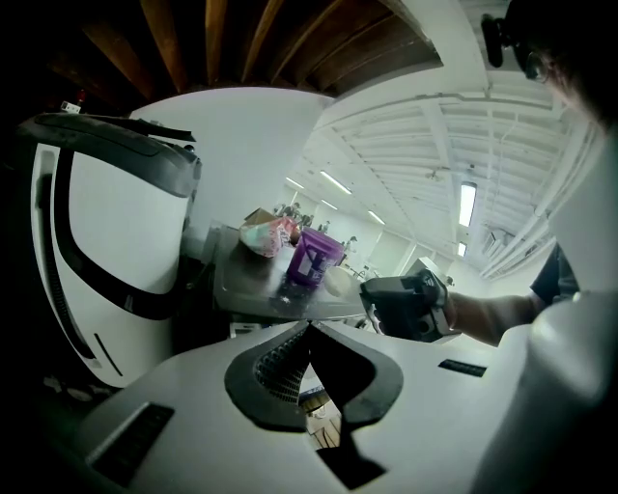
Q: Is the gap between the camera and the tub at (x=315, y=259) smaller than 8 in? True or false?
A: False
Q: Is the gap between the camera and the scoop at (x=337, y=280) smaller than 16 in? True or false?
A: True
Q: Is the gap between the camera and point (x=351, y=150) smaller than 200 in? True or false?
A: True
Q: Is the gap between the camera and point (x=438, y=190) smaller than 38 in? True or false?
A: False
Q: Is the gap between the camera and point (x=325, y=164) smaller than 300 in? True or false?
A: True
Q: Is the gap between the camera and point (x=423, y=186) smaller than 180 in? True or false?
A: True
